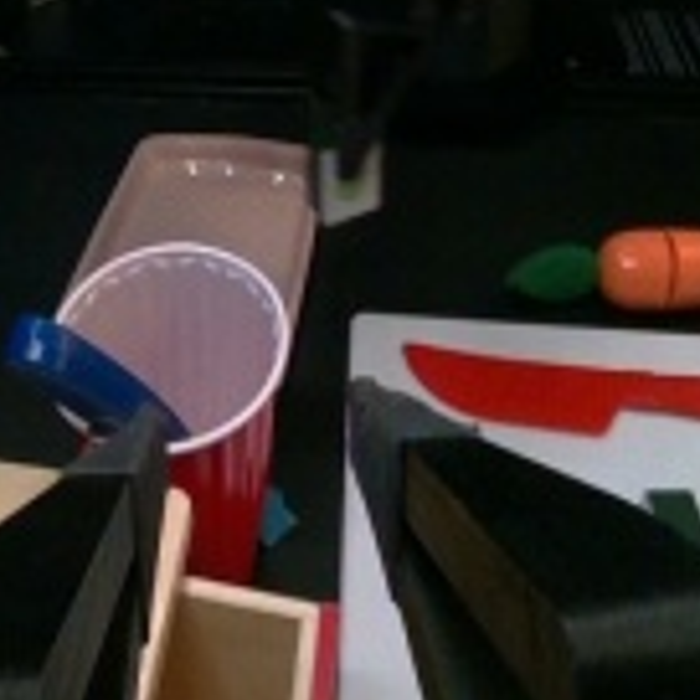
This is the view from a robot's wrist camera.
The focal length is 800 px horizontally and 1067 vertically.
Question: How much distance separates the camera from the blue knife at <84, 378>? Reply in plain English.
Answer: Depth: 235 mm.

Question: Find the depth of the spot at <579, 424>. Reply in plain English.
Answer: The depth is 430 mm.

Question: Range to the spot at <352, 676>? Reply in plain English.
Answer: About 336 mm from the camera.

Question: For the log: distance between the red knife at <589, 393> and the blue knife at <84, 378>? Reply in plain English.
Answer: About 295 mm.

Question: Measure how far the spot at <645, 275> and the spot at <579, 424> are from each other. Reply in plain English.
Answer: Somewhere around 88 mm.

